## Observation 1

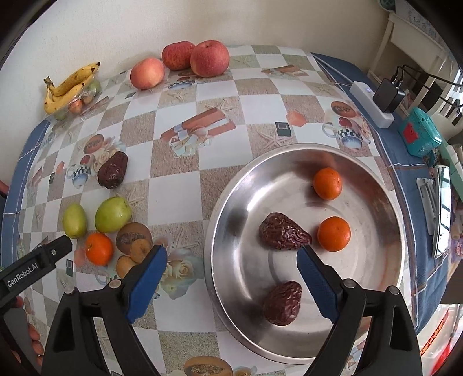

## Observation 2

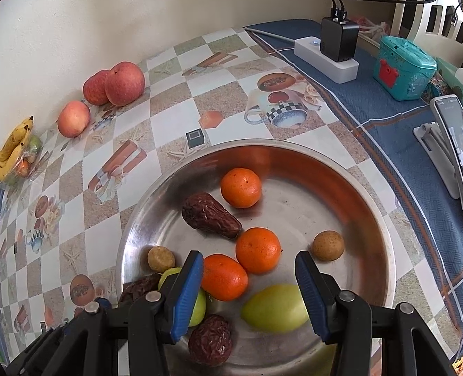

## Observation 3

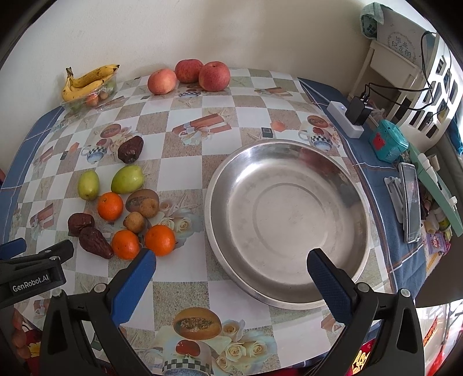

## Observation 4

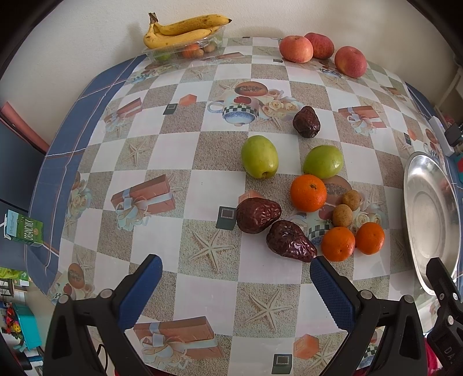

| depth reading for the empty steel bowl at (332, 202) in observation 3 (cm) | 23.9 |
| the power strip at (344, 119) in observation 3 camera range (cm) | 32.6 |
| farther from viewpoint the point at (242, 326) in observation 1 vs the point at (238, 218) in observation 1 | point at (238, 218) in observation 1 |
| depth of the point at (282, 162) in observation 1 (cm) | 17.7 |
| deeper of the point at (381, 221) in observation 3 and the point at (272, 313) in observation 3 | point at (381, 221) in observation 3 |
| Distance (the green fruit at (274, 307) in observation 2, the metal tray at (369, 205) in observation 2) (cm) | 10.6 |
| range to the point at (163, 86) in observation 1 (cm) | 27.2 |
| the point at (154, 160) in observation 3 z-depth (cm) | 25.5 |
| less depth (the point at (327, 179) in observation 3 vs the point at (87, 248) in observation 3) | point at (87, 248) in observation 3 |
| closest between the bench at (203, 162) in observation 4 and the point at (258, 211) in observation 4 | point at (258, 211) in observation 4 |
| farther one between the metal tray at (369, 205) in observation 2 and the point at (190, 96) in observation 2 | point at (190, 96) in observation 2 |
